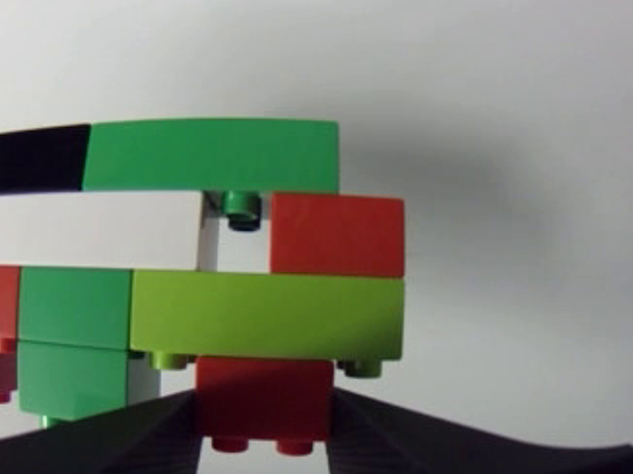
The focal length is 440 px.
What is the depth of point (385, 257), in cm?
10.0
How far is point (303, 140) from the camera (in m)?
0.103
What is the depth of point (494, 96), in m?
0.145
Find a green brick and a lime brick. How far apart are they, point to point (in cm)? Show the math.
Green brick: at (187, 152), depth ≈ 10.4 cm
Lime brick: at (255, 315), depth ≈ 10.0 cm
Gap in the image plane ≈ 4.3 cm
Depth gap = 10.4 − 10.0 = 0.4 cm
Straight-line distance = √(gap in the image plane² + depth gap²) = √(4.3² + 0.4²) = 4.3 cm
